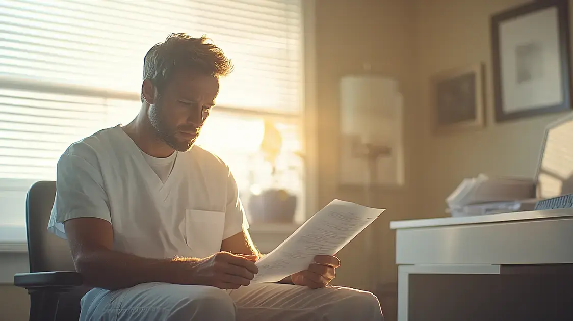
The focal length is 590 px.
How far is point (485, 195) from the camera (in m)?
2.314
